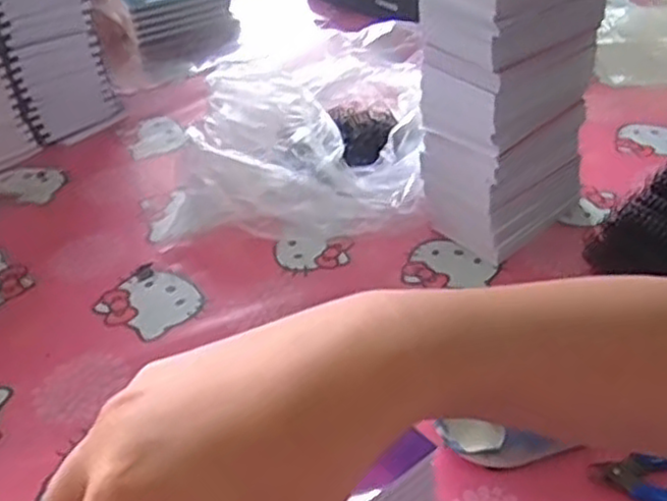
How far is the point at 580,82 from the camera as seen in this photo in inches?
24.97

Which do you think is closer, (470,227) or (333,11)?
(470,227)

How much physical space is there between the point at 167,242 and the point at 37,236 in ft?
0.41

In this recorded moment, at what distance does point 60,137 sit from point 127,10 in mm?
274

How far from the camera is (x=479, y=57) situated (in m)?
0.55

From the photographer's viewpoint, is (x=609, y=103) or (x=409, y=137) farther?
(x=609, y=103)

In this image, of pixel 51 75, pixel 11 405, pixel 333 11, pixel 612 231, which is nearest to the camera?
pixel 11 405

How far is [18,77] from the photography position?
79.6cm

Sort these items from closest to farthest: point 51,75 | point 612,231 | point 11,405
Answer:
1. point 11,405
2. point 612,231
3. point 51,75

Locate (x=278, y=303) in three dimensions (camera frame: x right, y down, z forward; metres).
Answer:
(-0.046, 0.045, 0.643)

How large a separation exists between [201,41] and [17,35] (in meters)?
0.35

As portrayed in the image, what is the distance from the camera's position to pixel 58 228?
73.5 cm

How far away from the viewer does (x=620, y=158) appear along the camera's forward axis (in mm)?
793

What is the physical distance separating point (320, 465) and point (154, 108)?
0.77m

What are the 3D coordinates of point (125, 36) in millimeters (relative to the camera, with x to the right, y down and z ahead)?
(-283, -295, 1059)

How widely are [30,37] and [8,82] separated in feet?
0.17

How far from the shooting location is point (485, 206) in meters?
0.63

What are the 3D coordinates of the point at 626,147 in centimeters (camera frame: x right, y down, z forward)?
(32.7, -11.6, 80.7)

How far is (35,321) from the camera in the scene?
64.4 cm

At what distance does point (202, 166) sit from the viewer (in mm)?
714

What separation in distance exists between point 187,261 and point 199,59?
0.50 metres

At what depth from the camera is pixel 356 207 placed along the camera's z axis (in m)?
0.67
